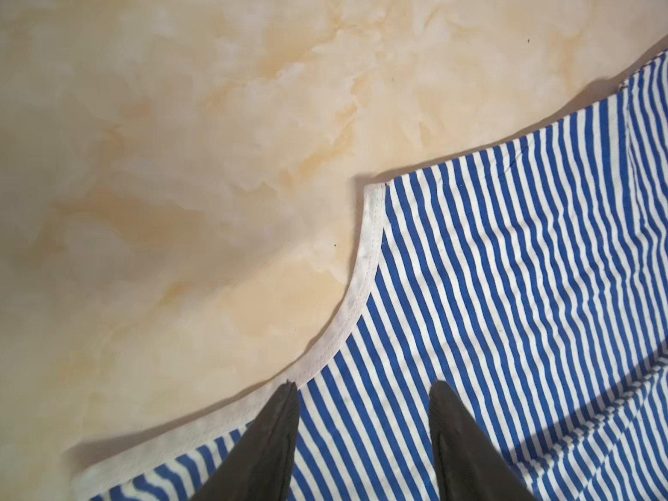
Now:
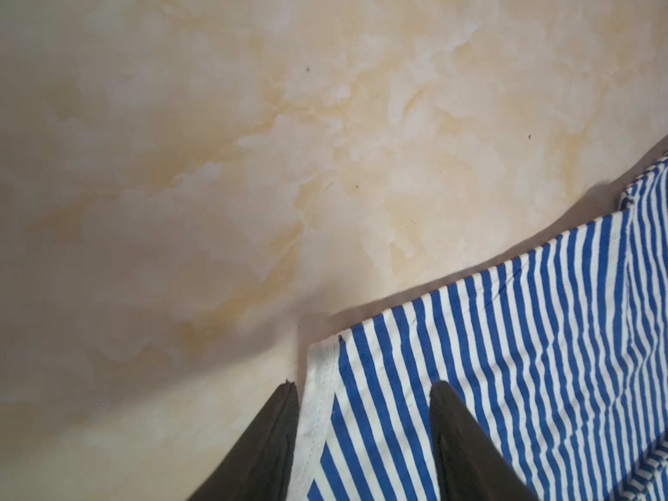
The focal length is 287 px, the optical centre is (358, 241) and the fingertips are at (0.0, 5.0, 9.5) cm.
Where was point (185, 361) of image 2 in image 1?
[285, 196]
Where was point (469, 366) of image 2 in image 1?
[488, 224]
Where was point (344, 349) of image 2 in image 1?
[389, 195]
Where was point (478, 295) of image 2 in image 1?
[492, 165]
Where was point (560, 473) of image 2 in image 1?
[581, 335]
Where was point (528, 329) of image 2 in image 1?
[538, 199]
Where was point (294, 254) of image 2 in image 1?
[351, 126]
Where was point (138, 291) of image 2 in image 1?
[258, 144]
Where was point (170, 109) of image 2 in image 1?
[273, 28]
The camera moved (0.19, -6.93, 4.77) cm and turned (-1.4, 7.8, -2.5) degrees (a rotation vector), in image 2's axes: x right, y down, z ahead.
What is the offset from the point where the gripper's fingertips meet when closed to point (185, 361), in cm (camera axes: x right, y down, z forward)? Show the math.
Match in image 1: (285, 196)
Lens distortion: small
With the camera's turn undone = (285, 196) rotated by (1.4, -7.8, 2.5) degrees = (244, 182)
Parallax in y = 182 - 361 = -179 px
Pixels from centre = 182 - 241 = -59 px
Depth = (focal length * move down - pixels from centre * move ahead) / parallax = (287 * (-6.93) - (-59) * 4.77) / (-179) = (-1988.91 - (-281.43)) / (-179) = -1707.48 / (-179) = 9.5 cm
Right of the camera: about -5.8 cm
Down from the camera: about 3.7 cm
From the fingertips = (right, down, depth) - fingertips = (-5.8, 3.7, 9.5) - (0.0, 5.0, 9.5) = (-5.8, -1.3, 0.0) cm
Between the fingers? no
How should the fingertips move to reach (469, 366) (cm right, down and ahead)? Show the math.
Match in image 1: (488, 224)
Lens distortion: small
With the camera's turn undone = (488, 224) rotated by (1.4, -7.8, 2.5) degrees = (444, 223)
Parallax in y = 223 - 366 = -143 px
Pixels from centre = 223 - 241 = -18 px
Depth = (focal length * move down - pixels from centre * move ahead) / parallax = (287 * (-6.93) - (-18) * 4.77) / (-143) = (-1988.91 - (-85.86)) / (-143) = -1903.05 / (-143) = 13.3 cm
Right of the camera: about 5.1 cm
Down from the camera: about 5.4 cm
From the fingertips = (right, down, depth) - fingertips = (5.1, 5.4, 13.3) - (0.0, 5.0, 9.5) = (5.1, 0.4, 3.8) cm
Between the fingers? no
